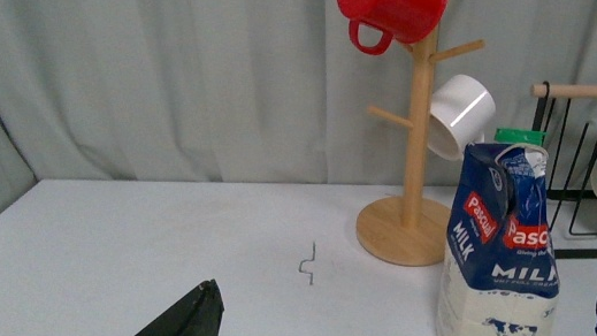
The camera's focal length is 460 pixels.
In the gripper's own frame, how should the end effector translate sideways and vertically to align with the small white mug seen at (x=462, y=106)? Right 3.9 inches and down 3.7 inches.
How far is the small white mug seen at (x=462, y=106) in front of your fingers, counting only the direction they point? Around 14.7 inches.
